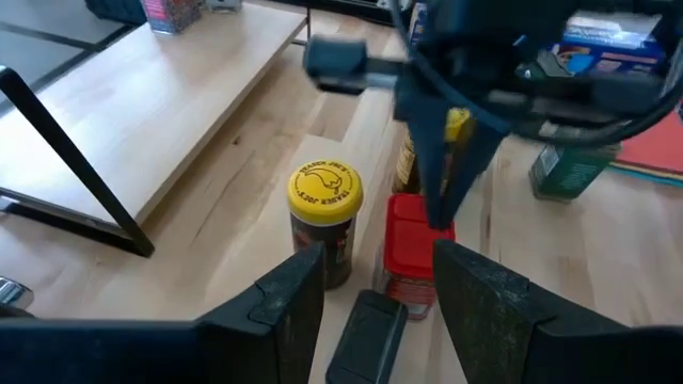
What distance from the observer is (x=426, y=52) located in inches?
7.02

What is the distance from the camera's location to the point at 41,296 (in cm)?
27.5

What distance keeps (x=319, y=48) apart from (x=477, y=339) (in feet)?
0.516

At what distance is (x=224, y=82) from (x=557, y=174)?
37.1 cm

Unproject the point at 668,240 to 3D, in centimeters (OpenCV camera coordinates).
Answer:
(32.6, 4.5, 34.4)

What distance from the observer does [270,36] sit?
1.552 feet

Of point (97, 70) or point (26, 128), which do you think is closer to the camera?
point (26, 128)

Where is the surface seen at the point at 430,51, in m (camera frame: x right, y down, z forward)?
(0.045, -0.074, 0.178)

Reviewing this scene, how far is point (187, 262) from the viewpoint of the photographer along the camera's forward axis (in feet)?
0.985

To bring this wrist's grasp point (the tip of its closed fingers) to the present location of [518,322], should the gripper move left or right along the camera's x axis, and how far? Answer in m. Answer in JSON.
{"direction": "right", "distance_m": 0.021}

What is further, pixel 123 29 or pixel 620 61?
pixel 123 29

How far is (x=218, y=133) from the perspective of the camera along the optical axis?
40.8 centimetres

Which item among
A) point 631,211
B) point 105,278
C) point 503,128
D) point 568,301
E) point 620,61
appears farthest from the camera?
point 620,61

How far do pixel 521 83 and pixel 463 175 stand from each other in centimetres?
5.6

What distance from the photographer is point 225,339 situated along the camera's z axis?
4.2 cm

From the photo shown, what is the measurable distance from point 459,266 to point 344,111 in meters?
0.386

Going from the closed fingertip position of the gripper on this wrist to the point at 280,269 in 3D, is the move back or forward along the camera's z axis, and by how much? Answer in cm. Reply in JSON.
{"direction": "back", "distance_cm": 2.6}

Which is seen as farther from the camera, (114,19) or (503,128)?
(114,19)

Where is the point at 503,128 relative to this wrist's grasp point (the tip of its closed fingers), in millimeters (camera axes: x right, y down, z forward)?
(72, -54, 68)

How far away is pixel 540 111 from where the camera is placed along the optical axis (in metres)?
0.182

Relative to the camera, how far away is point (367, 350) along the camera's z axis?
0.610 ft

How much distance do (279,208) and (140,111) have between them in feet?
0.590

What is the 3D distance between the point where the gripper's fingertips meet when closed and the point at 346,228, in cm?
11.8

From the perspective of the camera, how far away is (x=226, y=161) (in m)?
0.380

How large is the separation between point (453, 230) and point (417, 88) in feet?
0.354

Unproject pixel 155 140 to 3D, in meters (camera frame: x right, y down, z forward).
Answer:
(-0.182, -0.053, 0.332)

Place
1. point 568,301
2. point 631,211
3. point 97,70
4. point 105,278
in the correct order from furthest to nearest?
point 97,70, point 631,211, point 105,278, point 568,301
